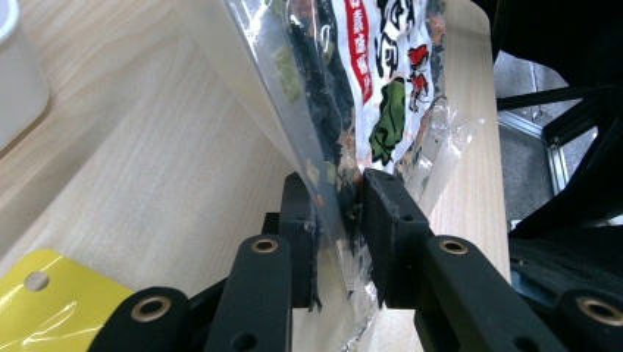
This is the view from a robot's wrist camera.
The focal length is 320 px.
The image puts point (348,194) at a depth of 100 mm.
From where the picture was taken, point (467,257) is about 66 mm away.
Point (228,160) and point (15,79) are 89 mm apart.
